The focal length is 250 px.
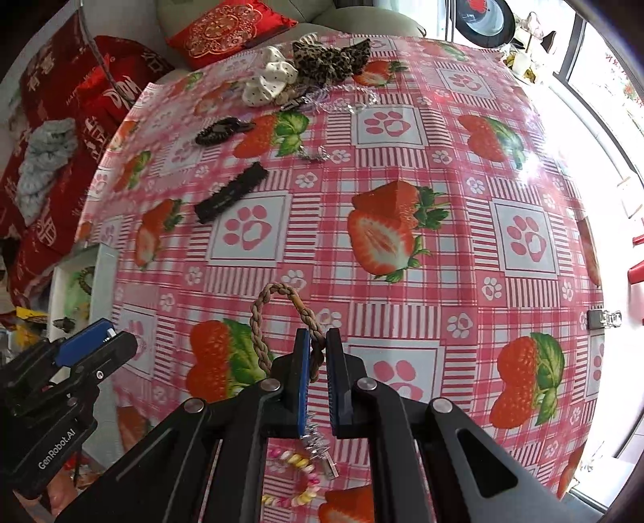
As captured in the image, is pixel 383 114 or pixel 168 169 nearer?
pixel 383 114

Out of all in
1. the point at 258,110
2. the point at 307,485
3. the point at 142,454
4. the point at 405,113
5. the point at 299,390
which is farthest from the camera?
the point at 258,110

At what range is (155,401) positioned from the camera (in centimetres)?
18.6

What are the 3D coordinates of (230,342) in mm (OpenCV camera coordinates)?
(-68, 54, 186)

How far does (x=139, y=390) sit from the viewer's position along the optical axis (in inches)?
7.59

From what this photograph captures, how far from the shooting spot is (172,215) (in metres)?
0.238

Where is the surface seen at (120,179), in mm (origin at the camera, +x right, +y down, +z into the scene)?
(-332, -162, 301)

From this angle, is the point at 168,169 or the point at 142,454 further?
the point at 168,169

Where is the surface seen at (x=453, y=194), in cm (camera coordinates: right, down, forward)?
(11.7, -6.8, 17.9)

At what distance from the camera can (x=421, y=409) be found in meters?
0.065

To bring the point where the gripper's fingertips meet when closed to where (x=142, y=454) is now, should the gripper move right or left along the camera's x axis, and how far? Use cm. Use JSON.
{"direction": "left", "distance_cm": 4.8}

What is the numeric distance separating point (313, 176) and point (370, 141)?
67 millimetres

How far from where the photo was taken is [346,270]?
18.3cm

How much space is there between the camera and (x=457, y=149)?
0.190m

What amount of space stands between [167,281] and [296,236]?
139 millimetres

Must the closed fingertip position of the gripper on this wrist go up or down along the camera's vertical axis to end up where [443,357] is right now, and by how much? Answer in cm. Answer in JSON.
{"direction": "down", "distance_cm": 2.2}

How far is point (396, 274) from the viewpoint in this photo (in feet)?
0.568

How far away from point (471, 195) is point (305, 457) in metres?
0.253

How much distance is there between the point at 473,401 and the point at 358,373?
0.126m

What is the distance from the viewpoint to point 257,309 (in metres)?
0.141

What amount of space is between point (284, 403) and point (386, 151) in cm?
21.8

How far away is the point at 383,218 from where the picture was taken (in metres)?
0.187

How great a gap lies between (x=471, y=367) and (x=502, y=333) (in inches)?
1.43

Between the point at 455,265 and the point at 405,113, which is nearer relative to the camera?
the point at 455,265

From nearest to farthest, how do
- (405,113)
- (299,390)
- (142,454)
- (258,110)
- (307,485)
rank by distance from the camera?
(142,454), (299,390), (307,485), (405,113), (258,110)

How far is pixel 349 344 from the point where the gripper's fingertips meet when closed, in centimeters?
4.8

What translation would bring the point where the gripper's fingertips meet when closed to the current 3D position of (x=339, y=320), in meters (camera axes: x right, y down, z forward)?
(0.016, -0.004, 0.045)
